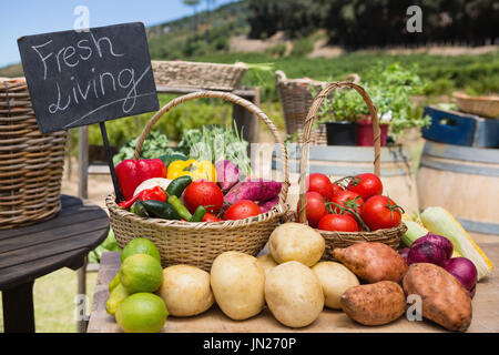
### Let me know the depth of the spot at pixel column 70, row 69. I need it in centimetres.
146

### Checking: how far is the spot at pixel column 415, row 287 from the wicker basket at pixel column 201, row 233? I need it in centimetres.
43

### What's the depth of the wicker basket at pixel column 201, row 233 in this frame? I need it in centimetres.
131

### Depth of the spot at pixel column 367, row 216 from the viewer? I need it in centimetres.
143

